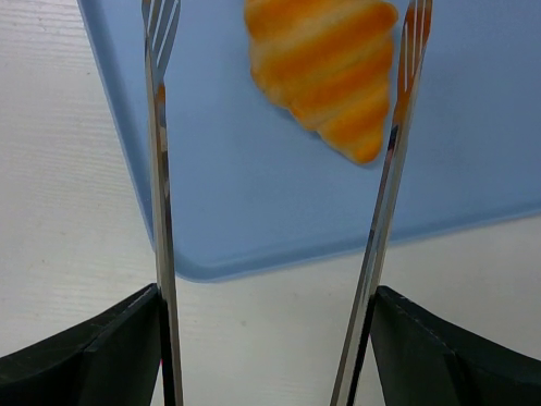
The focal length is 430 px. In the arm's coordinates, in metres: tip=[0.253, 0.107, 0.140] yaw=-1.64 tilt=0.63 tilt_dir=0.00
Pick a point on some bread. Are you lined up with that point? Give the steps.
Bread: pixel (319, 27)
Where the gripper would land if it went straight down: (280, 218)
Error right in the image ≈ 0.021 m
Error up in the image ≈ 0.106 m
Image right, in the arm's axes = (cos(yaw), sin(yaw)) = (cos(-1.64), sin(-1.64)) = (-0.069, -0.998)
Image up, in the arm's axes = (-sin(yaw), cos(yaw)) = (0.998, -0.069)
Move = error right × image right + error up × image up = 0.021 × (-0.069, -0.998) + 0.106 × (0.998, -0.069) = (0.104, -0.028) m
Target = tip + move = (0.253, 0.107) + (0.104, -0.028) = (0.357, 0.079) m
Length of the move = √(0.104² + (-0.028)²) = 0.108 m
Lined up (within 0.02 m)? 0.108 ≥ 0.02, so no
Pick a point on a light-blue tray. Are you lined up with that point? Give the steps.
Light-blue tray: pixel (515, 132)
Where the gripper would land if it went straight down: (280, 218)
Error right in the image ≈ 0.147 m
Error up in the image ≈ 0.054 m
Image right, in the arm's axes = (cos(yaw), sin(yaw)) = (cos(-1.64), sin(-1.64)) = (-0.069, -0.998)
Image up, in the arm's axes = (-sin(yaw), cos(yaw)) = (0.998, -0.069)
Move = error right × image right + error up × image up = 0.147 × (-0.069, -0.998) + 0.054 × (0.998, -0.069) = (0.044, -0.150) m
Target = tip + move = (0.253, 0.107) + (0.044, -0.150) = (0.297, -0.043) m
Length of the move = √(0.044² + (-0.150)²) = 0.156 m
Lined up (within 0.02 m)? 0.156 ≥ 0.02, so no
